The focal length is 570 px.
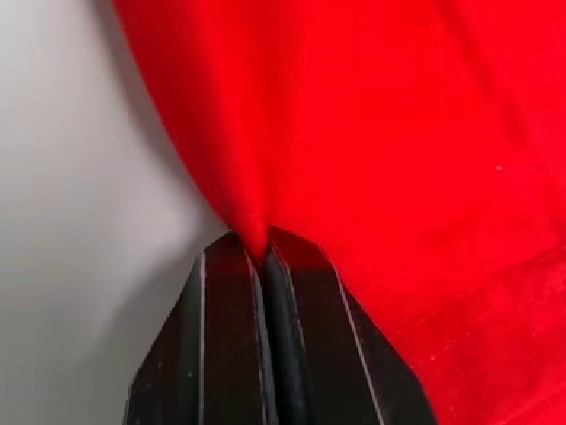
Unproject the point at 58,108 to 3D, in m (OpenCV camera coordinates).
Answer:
(-0.038, -0.018, 0.093)

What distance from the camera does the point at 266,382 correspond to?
0.065 m

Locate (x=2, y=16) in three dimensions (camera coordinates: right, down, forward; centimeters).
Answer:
(-4.9, -3.4, 9.5)

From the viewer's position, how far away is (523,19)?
0.399ft

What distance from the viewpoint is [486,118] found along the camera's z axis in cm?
11.4

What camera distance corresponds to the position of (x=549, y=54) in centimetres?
12.2

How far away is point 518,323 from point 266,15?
71mm

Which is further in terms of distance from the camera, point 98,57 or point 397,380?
point 98,57

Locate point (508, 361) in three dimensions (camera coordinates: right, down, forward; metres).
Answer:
(0.039, 0.026, 0.105)

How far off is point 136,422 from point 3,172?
0.055 metres

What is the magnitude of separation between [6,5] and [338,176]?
0.216 ft

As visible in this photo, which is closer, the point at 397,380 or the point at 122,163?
the point at 397,380

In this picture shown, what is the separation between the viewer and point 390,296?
0.104m

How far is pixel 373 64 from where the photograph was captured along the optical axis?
0.358 feet

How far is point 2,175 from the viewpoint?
0.309ft

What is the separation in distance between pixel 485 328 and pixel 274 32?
6.5 centimetres

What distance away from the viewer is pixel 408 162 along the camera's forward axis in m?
0.108

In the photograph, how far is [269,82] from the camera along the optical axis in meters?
0.100
